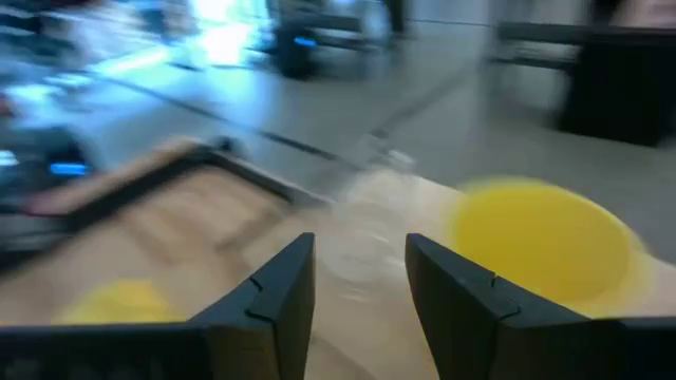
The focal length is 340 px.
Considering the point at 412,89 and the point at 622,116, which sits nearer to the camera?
the point at 622,116

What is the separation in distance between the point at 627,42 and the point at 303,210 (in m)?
2.36

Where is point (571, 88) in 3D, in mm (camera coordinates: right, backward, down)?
(1551, -2239, -666)

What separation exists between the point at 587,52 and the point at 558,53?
1.964 ft

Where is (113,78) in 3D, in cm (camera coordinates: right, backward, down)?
(-286.4, -436.5, -141.9)

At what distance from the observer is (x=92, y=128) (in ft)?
10.78

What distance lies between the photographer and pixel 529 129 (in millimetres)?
2467

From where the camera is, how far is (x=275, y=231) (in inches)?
21.40

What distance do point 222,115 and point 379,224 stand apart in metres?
3.22

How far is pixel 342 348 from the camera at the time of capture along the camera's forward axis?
0.738 ft

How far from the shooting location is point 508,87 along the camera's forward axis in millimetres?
3071

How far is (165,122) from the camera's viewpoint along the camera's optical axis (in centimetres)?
322.7

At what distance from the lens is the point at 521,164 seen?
7.030 feet

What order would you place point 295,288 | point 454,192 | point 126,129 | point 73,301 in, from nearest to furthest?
point 295,288
point 454,192
point 73,301
point 126,129

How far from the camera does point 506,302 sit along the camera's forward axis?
66 mm

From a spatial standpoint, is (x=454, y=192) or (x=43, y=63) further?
(x=43, y=63)

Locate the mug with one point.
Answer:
[544, 238]

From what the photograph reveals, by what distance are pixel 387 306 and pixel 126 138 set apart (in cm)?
341.1
